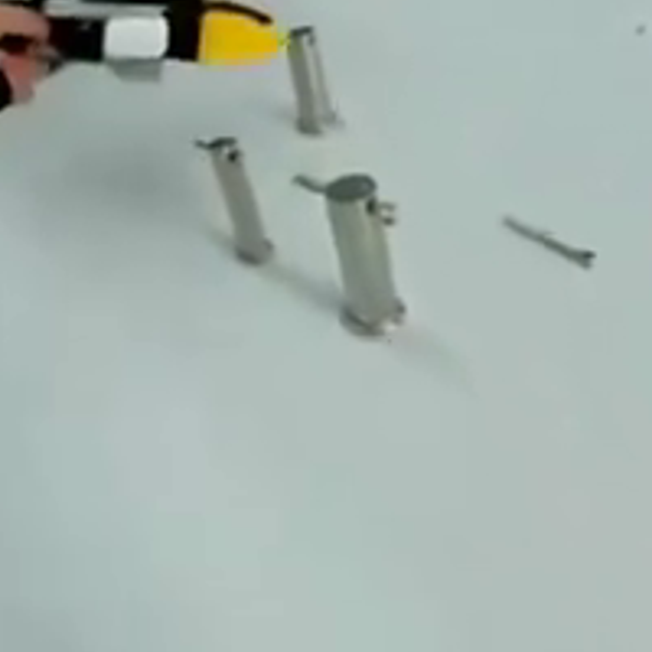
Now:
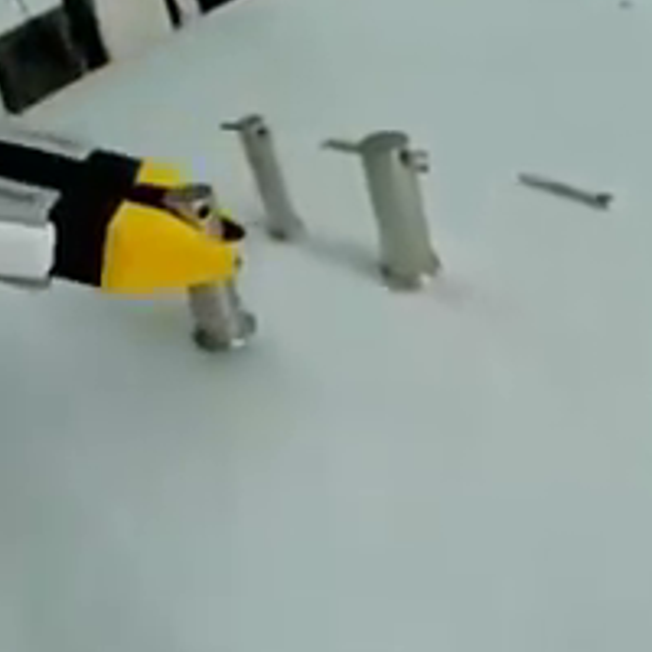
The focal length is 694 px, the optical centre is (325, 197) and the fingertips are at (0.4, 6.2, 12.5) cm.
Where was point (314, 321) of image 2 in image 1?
[280, 360]
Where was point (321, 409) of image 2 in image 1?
[289, 445]
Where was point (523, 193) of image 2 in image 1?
[504, 239]
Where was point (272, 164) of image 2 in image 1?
[243, 187]
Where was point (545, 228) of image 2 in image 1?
[521, 281]
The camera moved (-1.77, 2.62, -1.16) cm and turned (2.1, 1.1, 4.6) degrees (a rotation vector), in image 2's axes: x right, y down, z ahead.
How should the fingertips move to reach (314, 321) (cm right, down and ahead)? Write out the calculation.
In image 1: (280, 360)
Lens distortion: small
With the camera's turn undone = (280, 360) rotated by (-2.1, -1.1, -4.6) degrees = (281, 391)
Parallax in y = 391 - 321 = 70 px
Pixels from centre = 391 - 197 = 194 px
Depth = (focal length · move down - pixels from centre · move ahead) / parallax = (694 · 2.62 - 194 · (-1.16)) / 70 = (1818.28 - (-225.04)) / 70 = 2043.32 / 70 = 29.2 cm
Right of the camera = (x - centre x) · depth / focal length = (314 - 325) · 29.2 / 694 = -0.5 cm
Down from the camera = (y - centre y) · depth / focal length = (321 - 197) · 29.2 / 694 = 5.2 cm
Offset = (right, down, depth) - fingertips = (-0.5, 5.2, 29.2) - (0.4, 6.2, 12.5) = (-0.9, -1.0, 16.7) cm
Between the fingers? no
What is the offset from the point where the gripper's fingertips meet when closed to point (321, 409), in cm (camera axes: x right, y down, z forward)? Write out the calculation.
In image 1: (289, 445)
Lens distortion: too large to triangulate
Estimated depth ≈ 24.2 cm
Right of the camera ≈ -0.2 cm
Down from the camera ≈ 7.6 cm
Offset = (right, down, depth) - fingertips = (-0.2, 7.6, 24.2) - (0.4, 6.2, 12.5) = (-0.6, 1.4, 11.7) cm
Between the fingers? no
